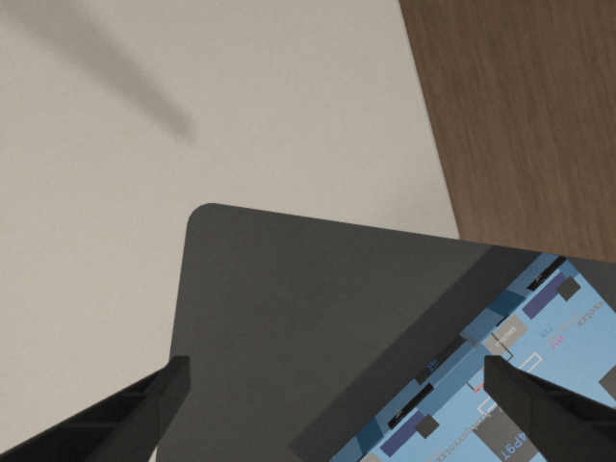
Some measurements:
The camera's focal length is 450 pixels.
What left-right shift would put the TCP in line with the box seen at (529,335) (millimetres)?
108 millimetres right
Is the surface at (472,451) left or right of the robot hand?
right
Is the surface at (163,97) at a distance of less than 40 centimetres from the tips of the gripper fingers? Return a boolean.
true
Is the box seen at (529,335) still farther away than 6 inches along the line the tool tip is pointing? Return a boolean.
false
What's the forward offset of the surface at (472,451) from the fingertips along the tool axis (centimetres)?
9.3 centimetres
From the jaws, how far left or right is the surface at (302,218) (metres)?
0.011 metres left
